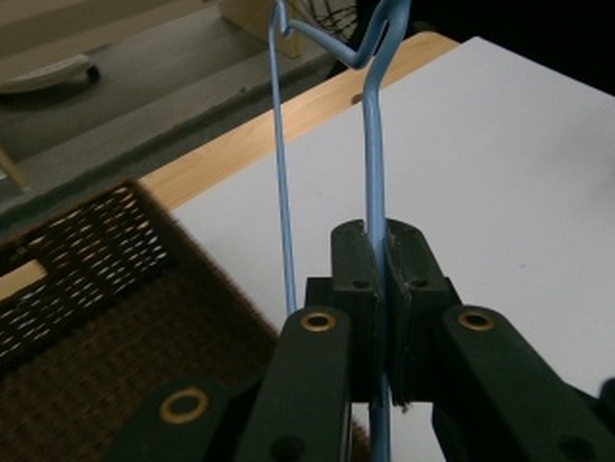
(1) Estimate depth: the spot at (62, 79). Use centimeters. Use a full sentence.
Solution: Measured from the camera, the spot at (62, 79) is 162.7cm away.
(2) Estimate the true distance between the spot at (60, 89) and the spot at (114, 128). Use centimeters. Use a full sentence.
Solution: Taking depth into account, the spot at (60, 89) and the spot at (114, 128) are 38.4cm apart.
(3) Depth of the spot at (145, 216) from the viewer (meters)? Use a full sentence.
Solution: The distance from the camera to the spot at (145, 216) is 0.370m.
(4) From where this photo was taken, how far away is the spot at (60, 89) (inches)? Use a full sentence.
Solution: The distance from the camera to the spot at (60, 89) is 67.4in.
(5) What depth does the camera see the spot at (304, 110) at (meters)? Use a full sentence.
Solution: Looking through the camera, the spot at (304, 110) is about 0.609m away.
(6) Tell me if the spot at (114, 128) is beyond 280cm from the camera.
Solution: no
